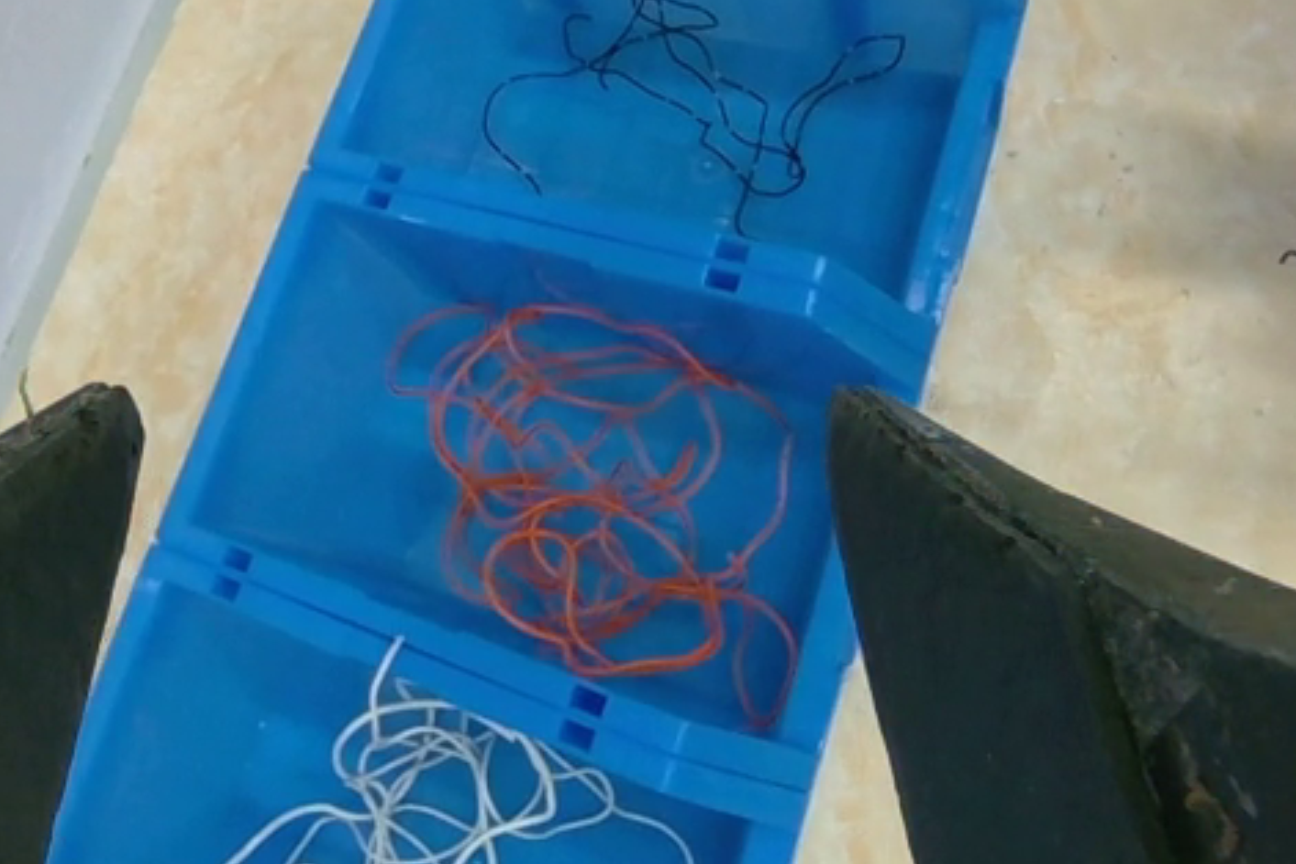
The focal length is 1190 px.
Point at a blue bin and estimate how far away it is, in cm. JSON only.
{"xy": [315, 496], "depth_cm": 49.9}
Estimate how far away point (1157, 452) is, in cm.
43.7
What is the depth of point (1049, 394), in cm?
45.7
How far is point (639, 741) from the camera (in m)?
0.358
